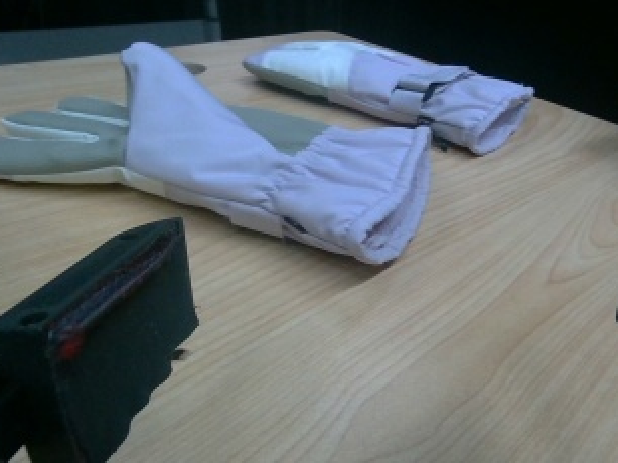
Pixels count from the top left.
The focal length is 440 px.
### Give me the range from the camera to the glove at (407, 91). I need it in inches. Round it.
It's roughly 12in from the lens.

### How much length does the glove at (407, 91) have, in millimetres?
Somewhere around 221mm.

